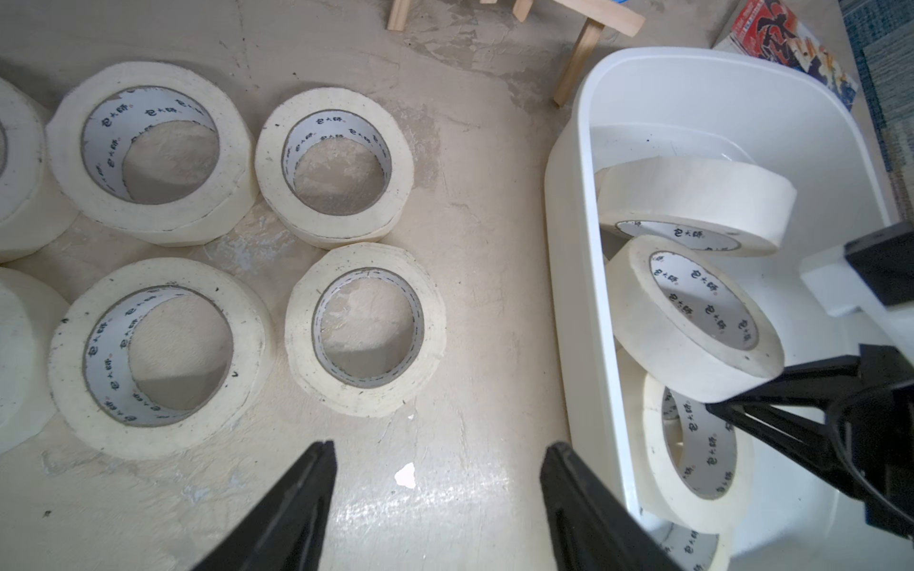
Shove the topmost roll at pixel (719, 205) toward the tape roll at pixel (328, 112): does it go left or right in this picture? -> Left
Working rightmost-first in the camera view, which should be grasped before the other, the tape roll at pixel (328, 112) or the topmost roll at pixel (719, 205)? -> The topmost roll
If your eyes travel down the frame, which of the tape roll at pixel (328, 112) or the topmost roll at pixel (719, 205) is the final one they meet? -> The topmost roll
